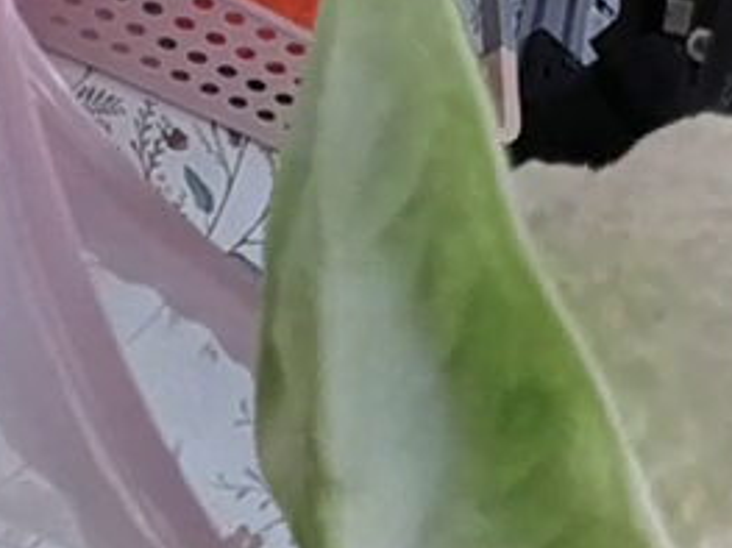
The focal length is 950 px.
* **measured distance the point at (x=716, y=287) to the point at (x=552, y=382) (inches):** 0.7
* **camera range to the point at (x=307, y=335) (inches):** 2.4
* **z offset the point at (x=224, y=31) from the point at (x=658, y=421) (inches):** 12.2
* **camera-to-point at (x=716, y=287) distance (inches):** 2.6
